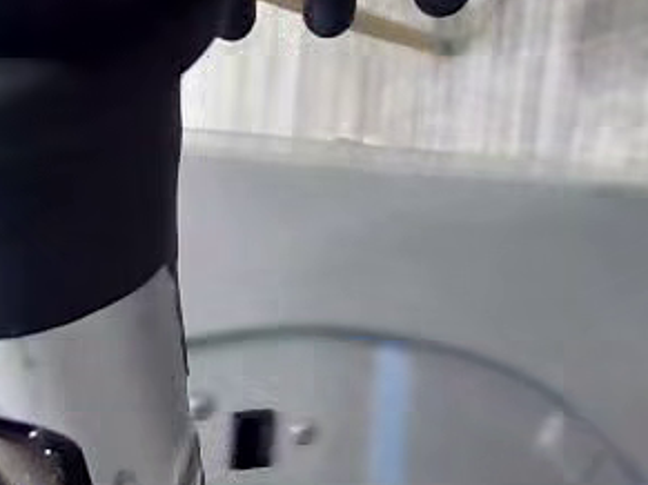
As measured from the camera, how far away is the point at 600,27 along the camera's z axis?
0.597 metres

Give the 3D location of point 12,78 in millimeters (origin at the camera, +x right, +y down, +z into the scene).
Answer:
(-20, -11, 41)

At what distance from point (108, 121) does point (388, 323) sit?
0.532ft

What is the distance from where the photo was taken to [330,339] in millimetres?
193

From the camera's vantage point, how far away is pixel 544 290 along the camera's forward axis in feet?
0.766

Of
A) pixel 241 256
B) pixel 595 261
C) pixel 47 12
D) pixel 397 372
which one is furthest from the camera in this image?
pixel 595 261

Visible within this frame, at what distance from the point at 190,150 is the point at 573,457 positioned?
0.573ft

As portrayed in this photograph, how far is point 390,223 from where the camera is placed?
200 mm

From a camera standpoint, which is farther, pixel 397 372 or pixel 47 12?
pixel 397 372

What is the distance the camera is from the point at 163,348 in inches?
2.46

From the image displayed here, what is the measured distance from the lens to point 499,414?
0.230m

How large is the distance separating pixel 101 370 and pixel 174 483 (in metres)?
0.019

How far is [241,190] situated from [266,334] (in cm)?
3.9

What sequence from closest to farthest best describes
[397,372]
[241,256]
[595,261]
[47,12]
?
[47,12], [241,256], [397,372], [595,261]

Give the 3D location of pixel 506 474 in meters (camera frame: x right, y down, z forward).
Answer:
(0.059, 0.076, 0.236)

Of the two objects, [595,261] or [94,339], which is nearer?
[94,339]

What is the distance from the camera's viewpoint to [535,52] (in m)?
0.657

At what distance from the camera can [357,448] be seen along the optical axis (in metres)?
0.204

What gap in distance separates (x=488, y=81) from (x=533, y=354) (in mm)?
529

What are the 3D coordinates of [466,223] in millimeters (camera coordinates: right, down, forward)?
(43, -6, 214)

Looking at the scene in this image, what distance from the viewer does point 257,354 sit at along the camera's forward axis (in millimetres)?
181

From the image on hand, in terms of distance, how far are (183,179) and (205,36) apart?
0.118 metres
